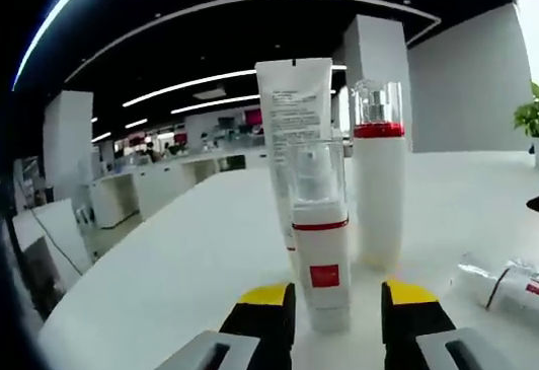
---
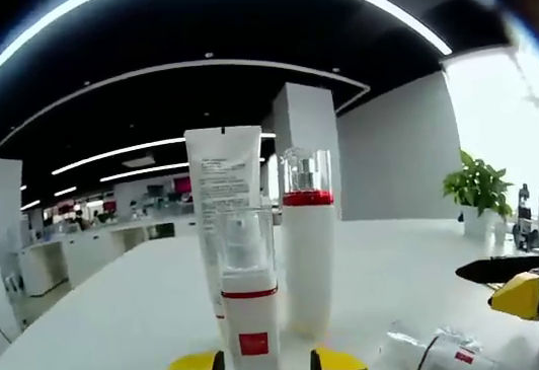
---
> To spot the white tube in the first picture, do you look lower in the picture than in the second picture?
no
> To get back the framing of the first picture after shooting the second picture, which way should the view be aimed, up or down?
down
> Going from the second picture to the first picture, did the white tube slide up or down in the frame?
up
